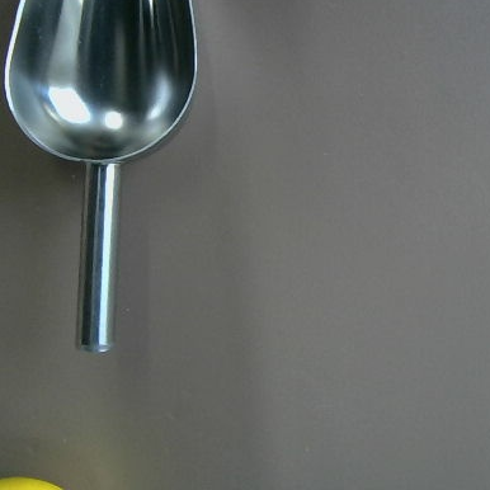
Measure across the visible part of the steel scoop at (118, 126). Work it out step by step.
Real size ≈ 7.4 cm
Edges: (20, 126), (174, 126)
Size in pixels = 174 - 20 = 154 px
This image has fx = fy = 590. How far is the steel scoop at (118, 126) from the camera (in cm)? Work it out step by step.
Depth = focal length × real size / size in pixels = 590 × 7.4 / 154 = 28.4 cm
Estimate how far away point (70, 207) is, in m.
0.34
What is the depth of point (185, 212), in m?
0.34
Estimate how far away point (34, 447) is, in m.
0.35
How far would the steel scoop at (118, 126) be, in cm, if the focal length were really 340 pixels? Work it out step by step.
Depth = focal length × real size / size in pixels = 340 × 7.4 / 154 = 16.3 cm
